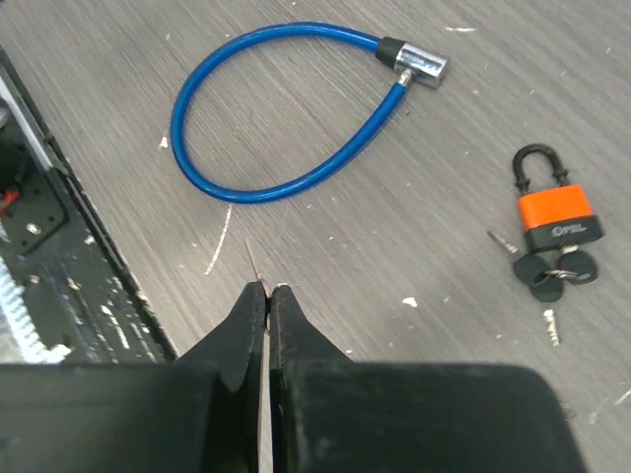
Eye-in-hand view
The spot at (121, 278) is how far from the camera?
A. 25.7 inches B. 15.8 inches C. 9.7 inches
B.
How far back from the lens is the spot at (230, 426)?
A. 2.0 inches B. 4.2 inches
A.
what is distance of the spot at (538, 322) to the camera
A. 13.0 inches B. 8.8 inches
A.
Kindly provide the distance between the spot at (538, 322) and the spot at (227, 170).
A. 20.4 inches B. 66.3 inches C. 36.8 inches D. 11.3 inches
D.
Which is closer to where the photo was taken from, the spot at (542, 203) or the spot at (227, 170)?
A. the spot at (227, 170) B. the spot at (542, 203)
B.
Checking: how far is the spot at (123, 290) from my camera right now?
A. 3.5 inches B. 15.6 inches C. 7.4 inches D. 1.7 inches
B.
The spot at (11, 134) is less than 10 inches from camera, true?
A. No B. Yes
A.
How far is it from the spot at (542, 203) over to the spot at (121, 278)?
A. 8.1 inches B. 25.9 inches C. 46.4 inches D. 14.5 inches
D.
